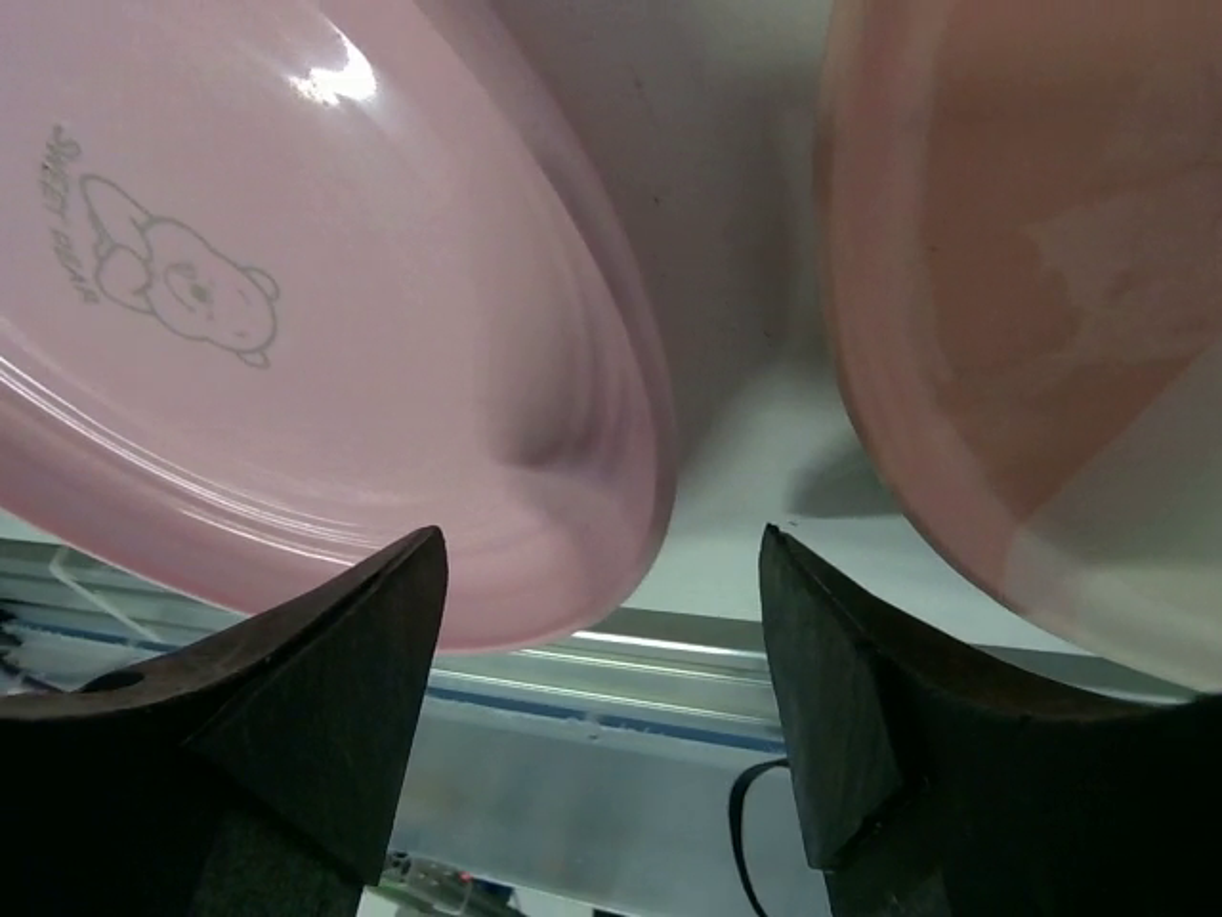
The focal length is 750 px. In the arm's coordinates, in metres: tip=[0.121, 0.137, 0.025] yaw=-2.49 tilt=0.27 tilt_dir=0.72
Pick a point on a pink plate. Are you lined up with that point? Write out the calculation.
Pink plate: at (316, 323)
Spot straight below the gripper: (598, 547)
Gap right in the image ≈ -0.059 m
Gap up in the image ≈ 0.033 m
Image right, in the arm's axes = (cos(yaw), sin(yaw)) = (cos(-2.49), sin(-2.49)) = (-0.795, -0.606)
Image up, in the arm's axes = (-sin(yaw), cos(yaw)) = (0.606, -0.795)
Move = gap right * image right + gap up * image up = -0.059 * (-0.795, -0.606) + 0.033 * (0.606, -0.795) = (0.067, 0.010) m
New position = tip + move = (0.121, 0.137) + (0.067, 0.010) = (0.188, 0.147) m
Distance to move = sqrt(0.067^2 + 0.010^2) = 0.068 m
Lined up (within 0.02 m)? 0.068 >= 0.02, so no
